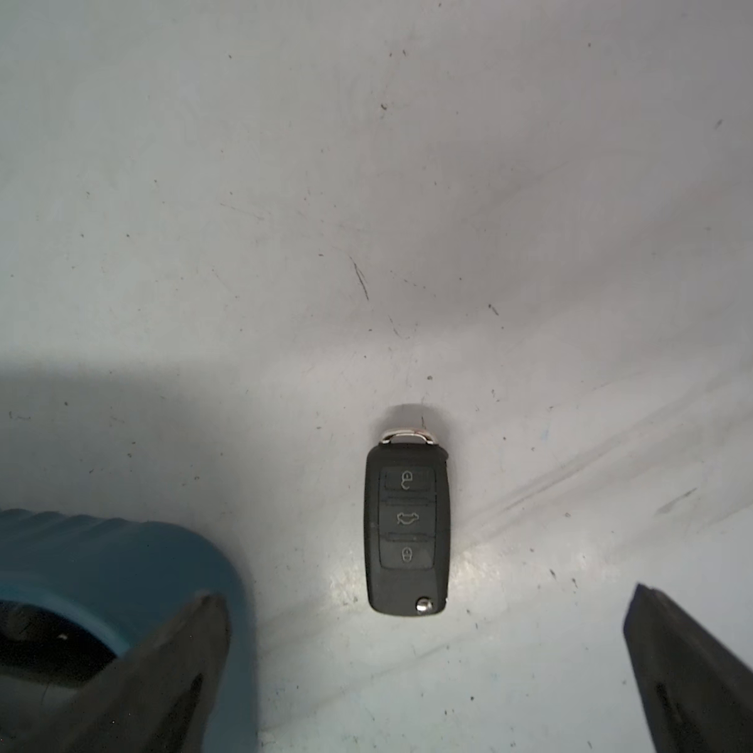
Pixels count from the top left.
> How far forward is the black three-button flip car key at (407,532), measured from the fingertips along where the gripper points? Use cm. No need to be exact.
around 5 cm
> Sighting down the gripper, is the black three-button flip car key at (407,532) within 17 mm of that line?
no
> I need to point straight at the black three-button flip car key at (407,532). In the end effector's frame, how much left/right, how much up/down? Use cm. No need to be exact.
1 cm to the left; 3 cm down
